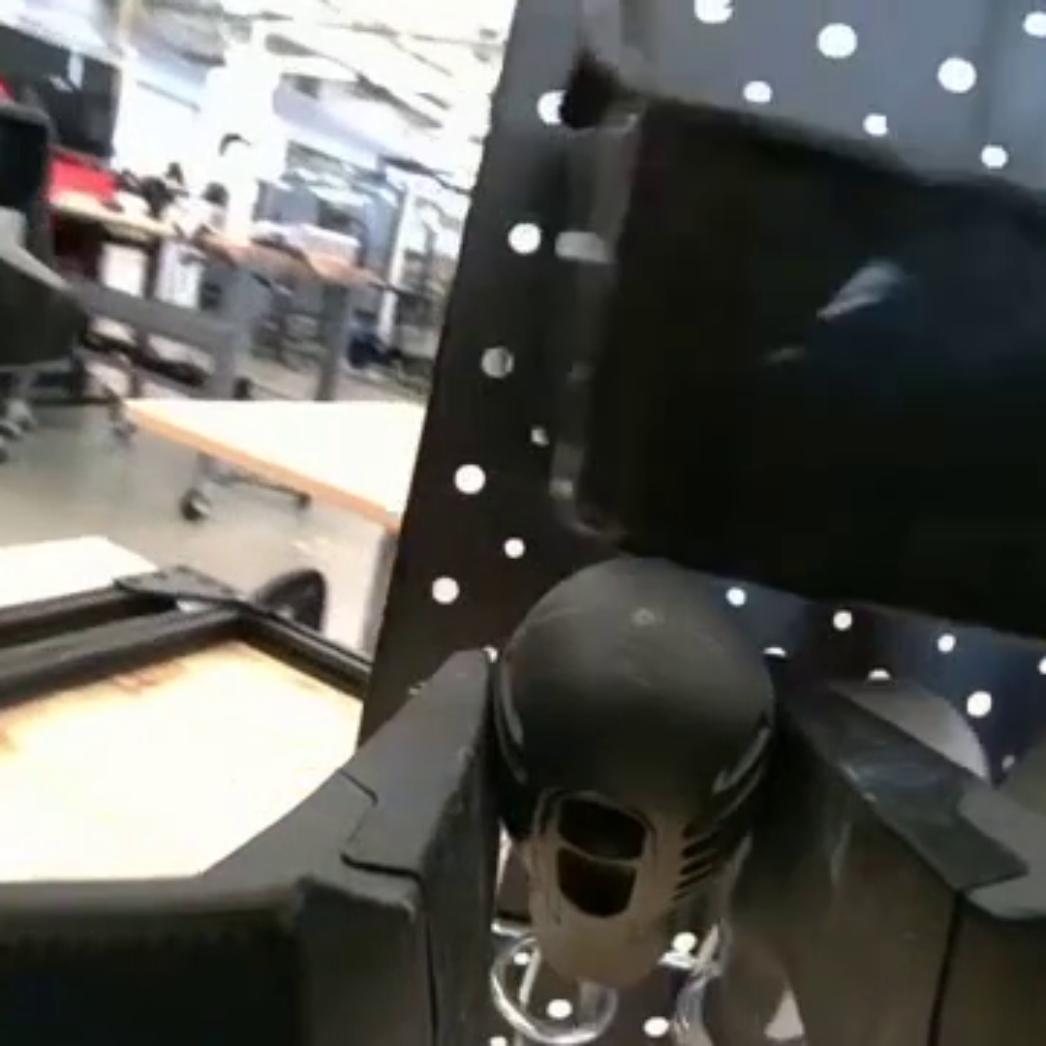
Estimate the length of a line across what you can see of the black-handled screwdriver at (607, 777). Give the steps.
Actual size ≈ 2.4 cm
Opposite edges: (505, 792), (770, 754)
Size in pixels = √((770 - 505)² + (792 - 754)²) = 268 px
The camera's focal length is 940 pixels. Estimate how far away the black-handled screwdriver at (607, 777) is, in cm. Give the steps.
Distance = focal length · actual size / size in pixels = 940 · 2.4 / 268 = 8.4 cm
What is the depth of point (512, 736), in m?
0.084
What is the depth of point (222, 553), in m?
2.944
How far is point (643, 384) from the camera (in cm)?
7.8
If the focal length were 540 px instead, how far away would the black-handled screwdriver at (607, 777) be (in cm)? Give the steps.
Distance = focal length · actual size / size in pixels = 540 · 2.4 / 268 = 4.8 cm
